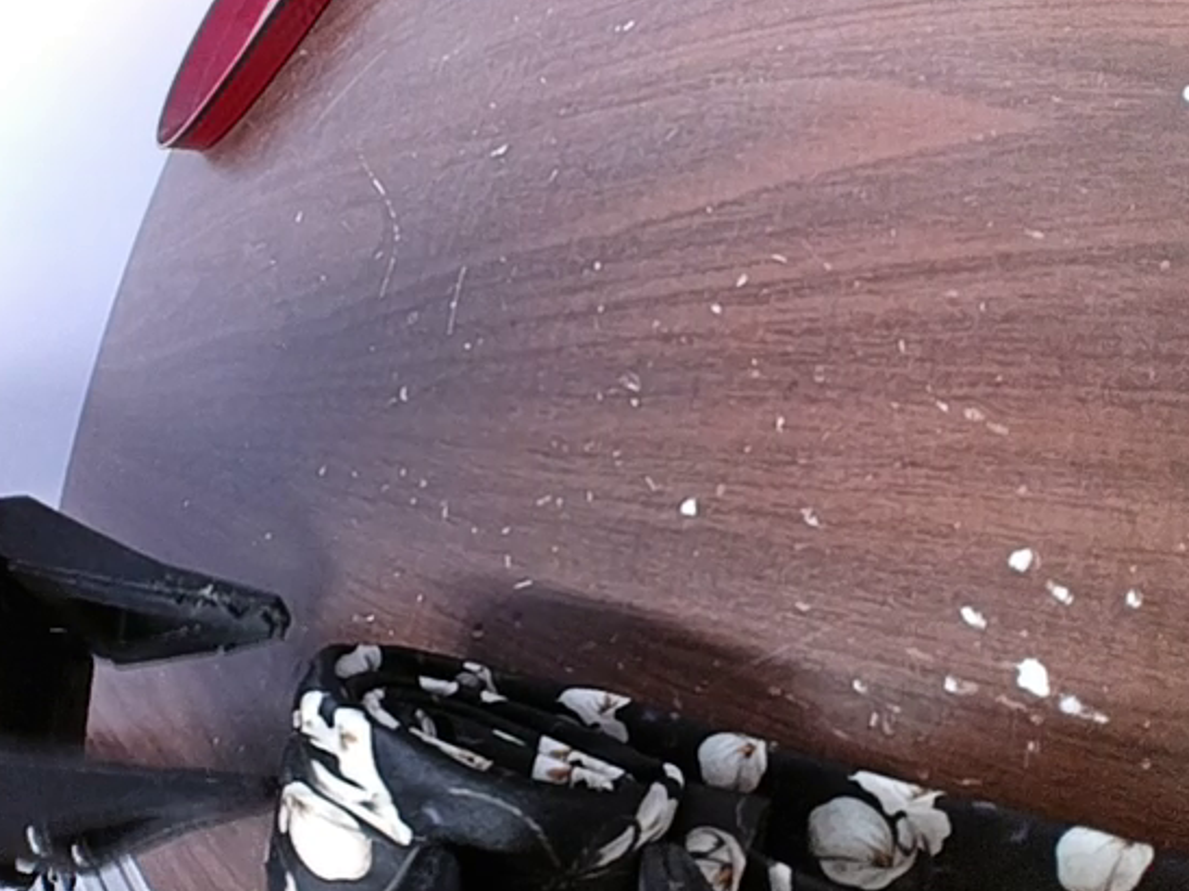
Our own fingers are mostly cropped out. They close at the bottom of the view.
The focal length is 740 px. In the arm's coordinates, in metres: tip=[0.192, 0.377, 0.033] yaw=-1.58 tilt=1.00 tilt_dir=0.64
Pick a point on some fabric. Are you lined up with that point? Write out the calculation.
Fabric: at (492, 835)
Where the gripper would land if it went straight down: (549, 881)
Error right in the picture ≈ 0.000 m
Error up in the picture ≈ 0.008 m
Picture right, in the arm's axes = (cos(yaw), sin(yaw)) = (cos(-1.58), sin(-1.58)) = (-0.009, -1.000)
Picture up, in the arm's axes = (-sin(yaw), cos(yaw)) = (1.000, -0.009)
Move = error right · picture right + error up · picture up = 0.000 · (-0.009, -1.000) + 0.008 · (1.000, -0.009) = (0.008, 0.000) m
Target = tip + move = (0.192, 0.377) + (0.008, 0.000) = (0.200, 0.377) m
Length of the move = √(0.008² + 0.000²) = 0.008 m
Lined up (within 0.02 m)? 0.008 < 0.02, so yes
